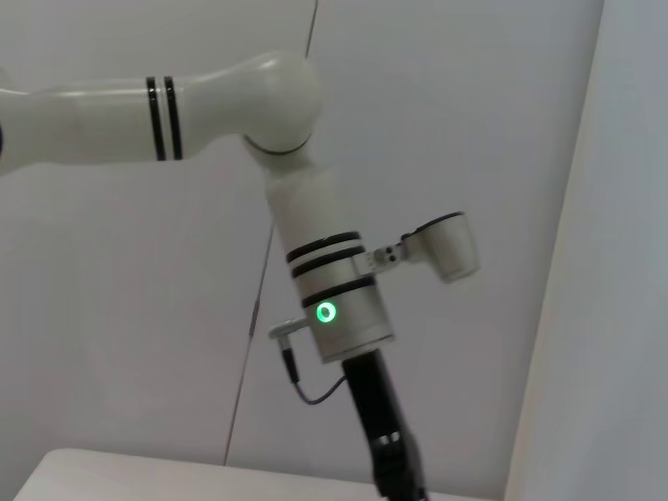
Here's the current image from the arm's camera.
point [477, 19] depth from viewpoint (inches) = 29.7
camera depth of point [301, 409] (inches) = 29.6
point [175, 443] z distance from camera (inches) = 28.4
